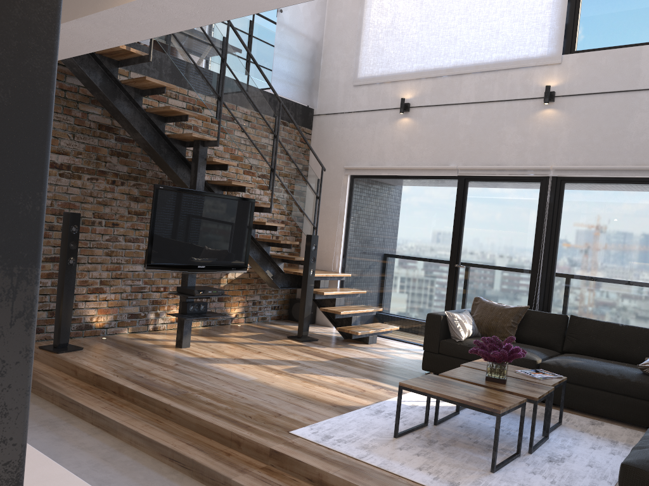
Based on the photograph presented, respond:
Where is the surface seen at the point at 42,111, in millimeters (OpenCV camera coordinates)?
(-224, -111, 446)

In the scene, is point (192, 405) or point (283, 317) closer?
point (192, 405)

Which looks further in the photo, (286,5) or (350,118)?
(350,118)

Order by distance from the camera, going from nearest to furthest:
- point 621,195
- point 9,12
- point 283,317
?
1. point 9,12
2. point 621,195
3. point 283,317

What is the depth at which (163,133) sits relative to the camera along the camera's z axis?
210 inches

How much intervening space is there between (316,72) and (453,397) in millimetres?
5608

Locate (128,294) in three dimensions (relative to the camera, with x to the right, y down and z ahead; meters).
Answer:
(-2.02, 0.44, 5.81)

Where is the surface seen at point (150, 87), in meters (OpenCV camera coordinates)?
(-1.55, -1.46, 4.99)

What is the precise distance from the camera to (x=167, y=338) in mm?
5774

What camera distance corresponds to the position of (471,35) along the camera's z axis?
6.41 meters

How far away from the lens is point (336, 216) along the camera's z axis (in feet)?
24.7

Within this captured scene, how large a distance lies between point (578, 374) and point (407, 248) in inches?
112

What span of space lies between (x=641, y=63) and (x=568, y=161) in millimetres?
1087

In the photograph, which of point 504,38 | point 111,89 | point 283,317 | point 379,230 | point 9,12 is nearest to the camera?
point 9,12

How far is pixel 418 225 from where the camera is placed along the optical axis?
269 inches

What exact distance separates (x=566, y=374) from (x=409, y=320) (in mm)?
2532

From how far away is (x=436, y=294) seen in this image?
665 centimetres

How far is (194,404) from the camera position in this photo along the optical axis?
3.77 m

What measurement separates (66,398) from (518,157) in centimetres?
487

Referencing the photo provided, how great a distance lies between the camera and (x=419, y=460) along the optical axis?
316cm

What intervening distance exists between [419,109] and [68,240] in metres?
4.21

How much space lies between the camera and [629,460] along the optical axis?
8.20ft

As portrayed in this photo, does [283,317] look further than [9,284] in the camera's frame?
Yes
